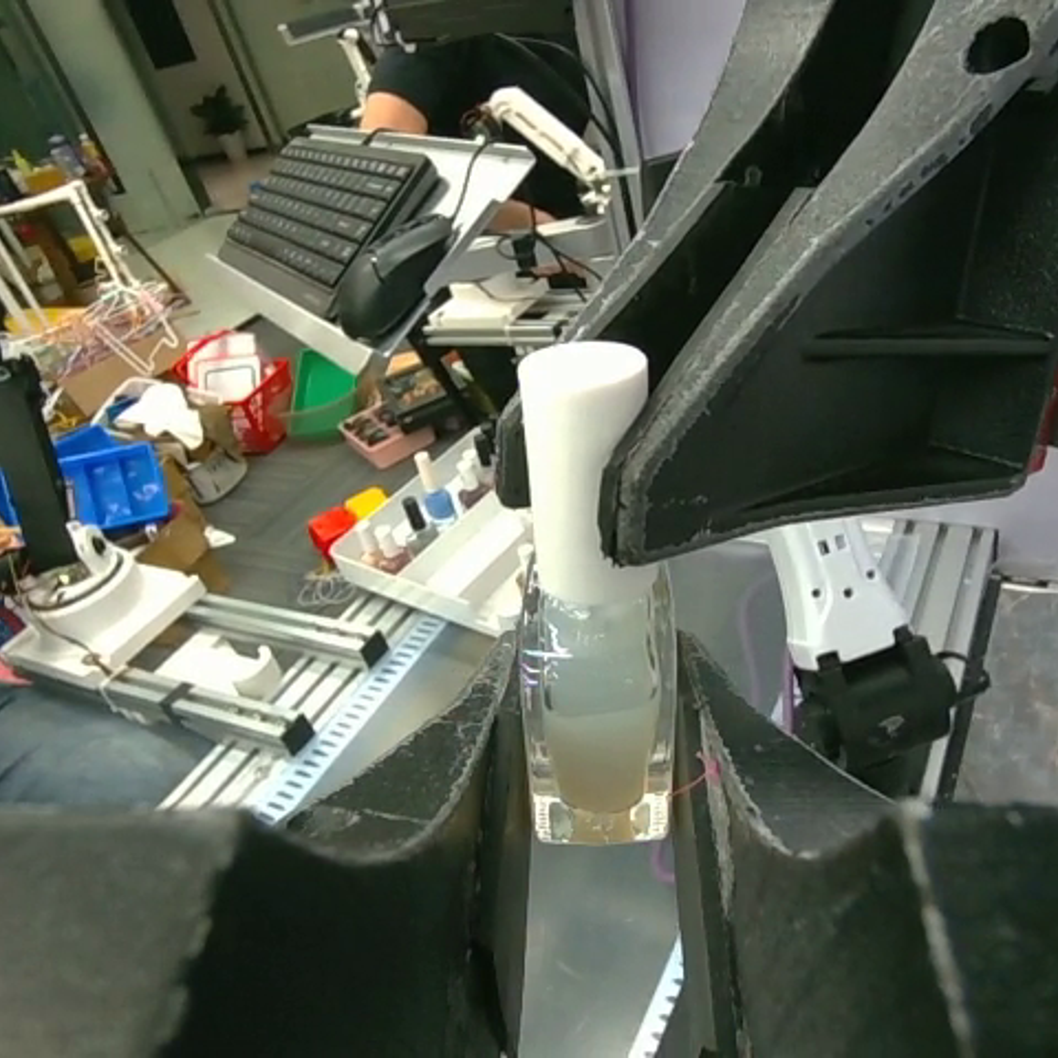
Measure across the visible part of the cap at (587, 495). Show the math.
Real size ≈ 3.3 cm
Opposite edges: (581, 342), (592, 604)
Size in pixels = √((592 − 581)² + (604 − 342)²) = 262 px
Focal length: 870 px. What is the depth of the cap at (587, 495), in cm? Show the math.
Depth = focal length × real size ÷ size in pixels = 870 × 3.3 ÷ 262 = 11.0 cm
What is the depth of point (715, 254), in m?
0.126
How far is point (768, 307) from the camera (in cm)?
10.6
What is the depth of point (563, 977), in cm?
53.9
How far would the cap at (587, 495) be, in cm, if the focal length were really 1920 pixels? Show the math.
Depth = focal length × real size ÷ size in pixels = 1920 × 3.3 ÷ 262 = 24.2 cm
